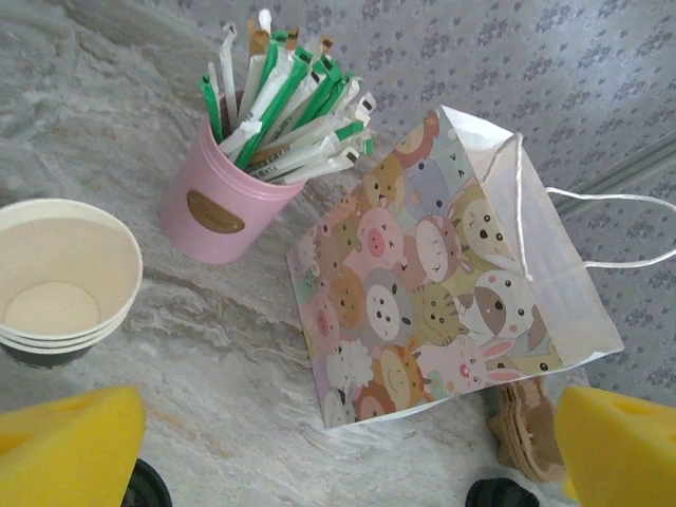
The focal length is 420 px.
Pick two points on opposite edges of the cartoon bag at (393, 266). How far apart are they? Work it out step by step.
Actual size ≈ 28.7 cm
Opposite edges: (295, 289), (563, 229)
Apparent size = sqrt((563 - 295)^2 + (289 - 229)^2) = 275 px
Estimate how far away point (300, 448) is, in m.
0.418
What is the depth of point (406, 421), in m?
0.505
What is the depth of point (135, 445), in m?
0.091
